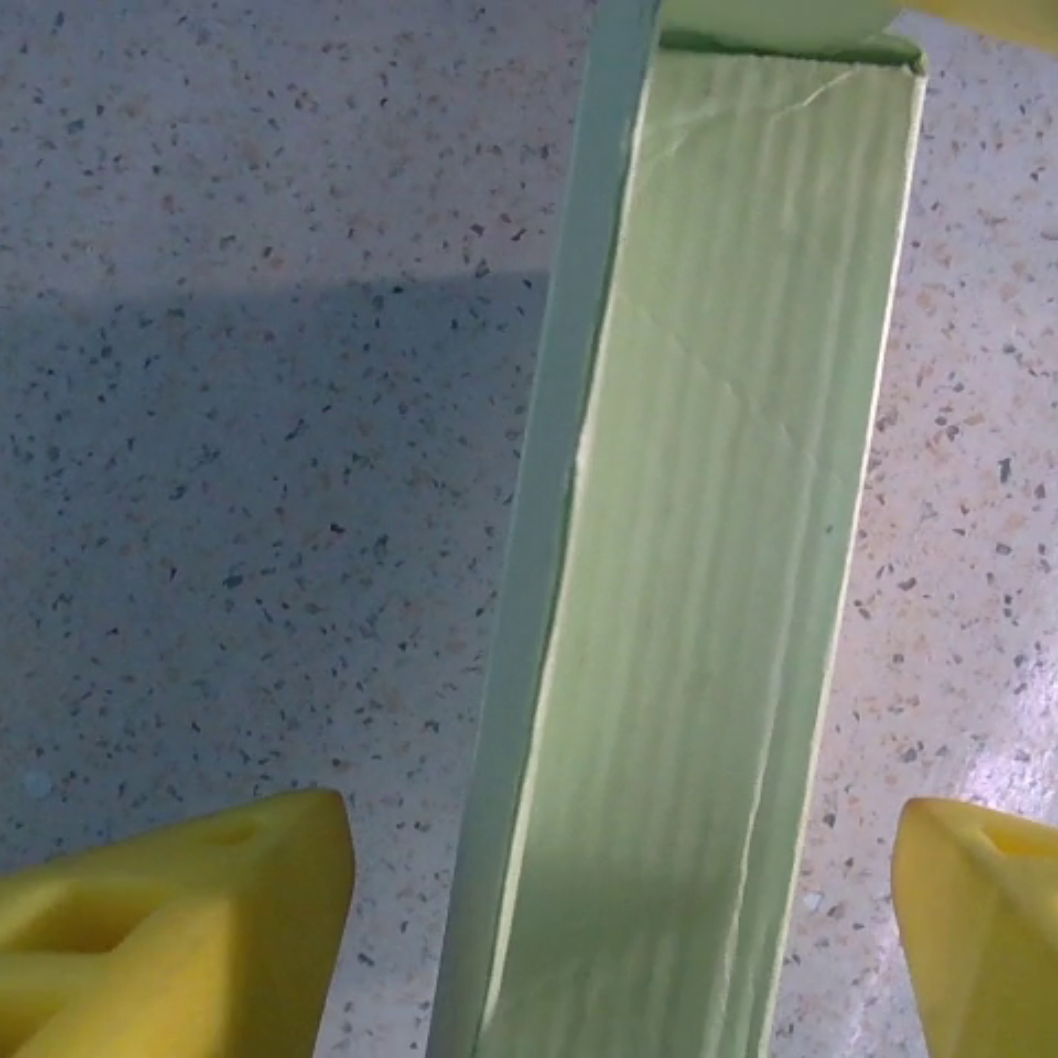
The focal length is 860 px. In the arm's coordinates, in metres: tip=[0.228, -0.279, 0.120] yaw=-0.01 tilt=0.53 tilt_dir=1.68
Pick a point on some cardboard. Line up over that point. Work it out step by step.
Cardboard: at (693, 461)
Going straight down, the gripper lands at: (621, 838)
Offset right in the picture ≈ 0.009 m
Offset up in the picture ≈ 0.041 m
Picture right, in the arm's axes = (cos(yaw), sin(yaw)) = (cos(-0.01), sin(-0.01)) = (1.000, -0.010)
Picture up, in the arm's axes = (-sin(yaw), cos(yaw)) = (0.010, 1.000)
Move = offset right × picture right + offset up × picture up = 0.009 × (1.000, -0.010) + 0.041 × (0.010, 1.000) = (0.009, 0.041) m
Target = tip + move = (0.228, -0.279) + (0.009, 0.041) = (0.237, -0.238) m
Length of the move = √(0.009² + 0.041²) = 0.042 m
Lined up to begin with (within 0.02 m)? 0.042 ≥ 0.02, so no
